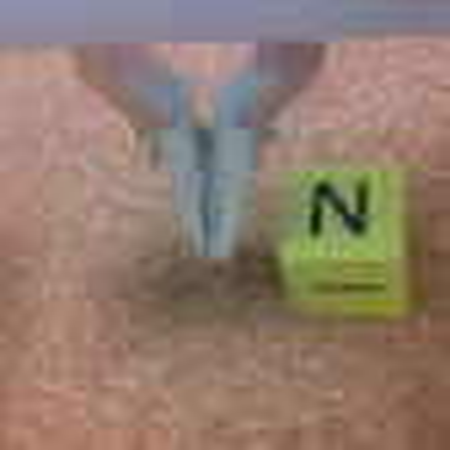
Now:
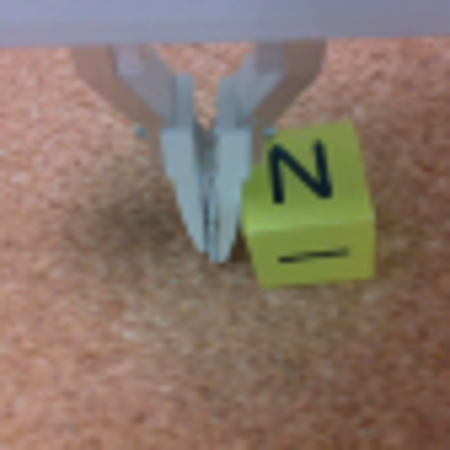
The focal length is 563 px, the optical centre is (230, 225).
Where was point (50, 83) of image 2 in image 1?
[390, 69]
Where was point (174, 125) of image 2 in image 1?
moved
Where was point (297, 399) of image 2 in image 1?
out of view
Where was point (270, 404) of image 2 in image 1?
out of view
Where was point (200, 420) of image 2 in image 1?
out of view
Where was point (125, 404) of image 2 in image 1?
out of view
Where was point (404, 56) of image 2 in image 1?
out of view
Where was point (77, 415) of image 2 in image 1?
out of view
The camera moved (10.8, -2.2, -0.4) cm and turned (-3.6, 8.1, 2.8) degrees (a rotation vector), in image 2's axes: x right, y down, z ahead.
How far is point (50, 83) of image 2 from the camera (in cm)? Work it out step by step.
In image 1: (390, 69)
Lens distortion: small
Corrected for the turn = (390, 69) rotated by (3.6, -8.1, -2.8) degrees = (301, 30)
Parallax in x = 301 - 50 = 251 px
Pixels from centre = 301 - 230 = 71 px
Depth = (focal length * move right - pixels from centre * move ahead) / parallax = (563 * 10.8 - 71 * (-0.4)) / 251 = (6080.4 - (-28.4)) / 251 = 6108.8 / 251 = 24.3 cm
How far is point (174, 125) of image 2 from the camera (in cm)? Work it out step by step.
In image 1: it moved, so can't triangulate
Estimated depth: about 20.2 cm
